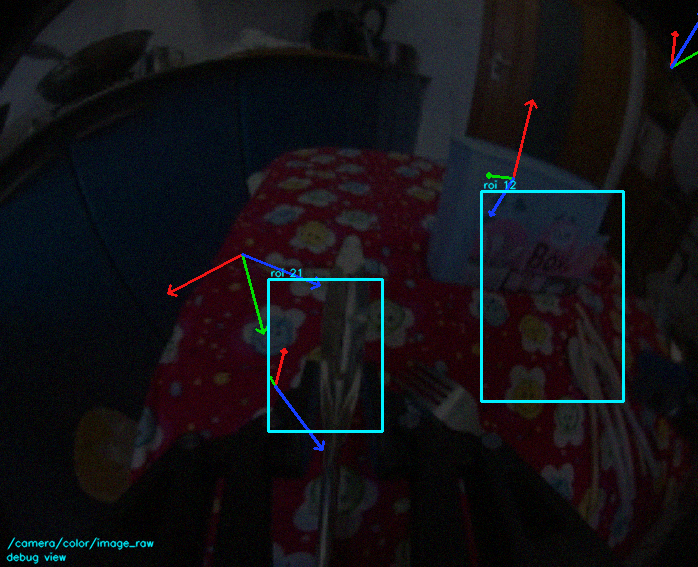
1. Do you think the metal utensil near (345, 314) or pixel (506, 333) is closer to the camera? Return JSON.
{"result": "metal utensil near (345, 314)"}
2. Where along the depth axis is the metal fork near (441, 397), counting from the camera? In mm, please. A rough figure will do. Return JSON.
{"result_mm": 133}
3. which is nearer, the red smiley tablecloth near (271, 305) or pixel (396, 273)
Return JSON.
{"result": "red smiley tablecloth near (271, 305)"}
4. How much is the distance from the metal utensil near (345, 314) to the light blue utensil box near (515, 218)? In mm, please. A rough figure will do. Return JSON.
{"result_mm": 144}
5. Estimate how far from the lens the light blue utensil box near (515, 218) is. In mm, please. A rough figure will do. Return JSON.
{"result_mm": 162}
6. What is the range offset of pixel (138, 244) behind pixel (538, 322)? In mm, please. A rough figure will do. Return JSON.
{"result_mm": 252}
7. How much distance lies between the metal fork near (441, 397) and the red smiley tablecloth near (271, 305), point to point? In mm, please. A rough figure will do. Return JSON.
{"result_mm": 124}
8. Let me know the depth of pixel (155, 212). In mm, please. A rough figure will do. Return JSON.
{"result_mm": 433}
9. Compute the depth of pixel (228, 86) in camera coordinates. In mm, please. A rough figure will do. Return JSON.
{"result_mm": 404}
